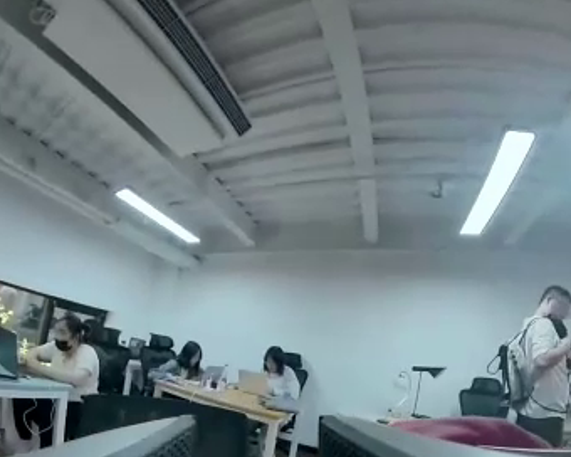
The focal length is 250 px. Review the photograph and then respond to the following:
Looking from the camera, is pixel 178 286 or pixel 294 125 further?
pixel 178 286

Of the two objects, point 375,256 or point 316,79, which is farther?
point 375,256

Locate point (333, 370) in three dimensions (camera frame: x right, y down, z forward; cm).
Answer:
(59.1, 159.0, 259.0)

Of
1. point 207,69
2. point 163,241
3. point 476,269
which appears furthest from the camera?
point 163,241

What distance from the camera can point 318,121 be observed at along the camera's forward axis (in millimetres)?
2011

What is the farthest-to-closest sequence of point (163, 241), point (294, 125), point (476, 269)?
point (163, 241), point (476, 269), point (294, 125)

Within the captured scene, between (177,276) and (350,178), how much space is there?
299.4 centimetres

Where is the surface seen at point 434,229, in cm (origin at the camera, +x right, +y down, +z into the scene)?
(179.8, -6.0, 297.4)

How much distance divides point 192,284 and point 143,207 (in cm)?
178.9

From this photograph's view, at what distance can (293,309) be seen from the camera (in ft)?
10.13

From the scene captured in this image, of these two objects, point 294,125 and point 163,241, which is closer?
point 294,125

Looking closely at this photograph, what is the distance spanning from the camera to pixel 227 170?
262.7 centimetres

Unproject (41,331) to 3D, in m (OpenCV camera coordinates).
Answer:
(-3.050, 1.087, 2.140)

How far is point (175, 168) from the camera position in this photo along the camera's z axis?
2.19 metres

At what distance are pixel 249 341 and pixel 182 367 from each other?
1.16 meters

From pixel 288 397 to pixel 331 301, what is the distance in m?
1.41

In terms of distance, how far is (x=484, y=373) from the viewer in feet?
6.92

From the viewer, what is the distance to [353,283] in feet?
10.00

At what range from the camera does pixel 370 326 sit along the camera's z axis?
8.975ft

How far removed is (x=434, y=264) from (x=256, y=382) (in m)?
2.44

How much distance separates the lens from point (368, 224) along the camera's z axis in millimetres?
2900

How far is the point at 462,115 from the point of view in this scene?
1692 mm

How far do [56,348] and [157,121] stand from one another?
169.7 centimetres
